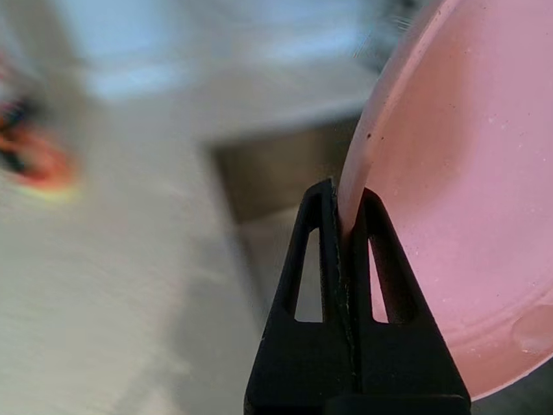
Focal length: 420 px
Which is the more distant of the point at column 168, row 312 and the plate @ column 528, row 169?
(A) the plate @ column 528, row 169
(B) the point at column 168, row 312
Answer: (B) the point at column 168, row 312
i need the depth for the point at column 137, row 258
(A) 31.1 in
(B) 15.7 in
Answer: (B) 15.7 in
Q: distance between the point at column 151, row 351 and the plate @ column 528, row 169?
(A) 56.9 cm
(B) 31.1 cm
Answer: (B) 31.1 cm
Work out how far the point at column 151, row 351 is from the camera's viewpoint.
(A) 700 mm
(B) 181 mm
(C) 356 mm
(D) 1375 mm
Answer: (C) 356 mm
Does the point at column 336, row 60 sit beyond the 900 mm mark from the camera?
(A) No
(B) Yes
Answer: (A) No
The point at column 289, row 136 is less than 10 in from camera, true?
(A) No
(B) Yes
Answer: (A) No
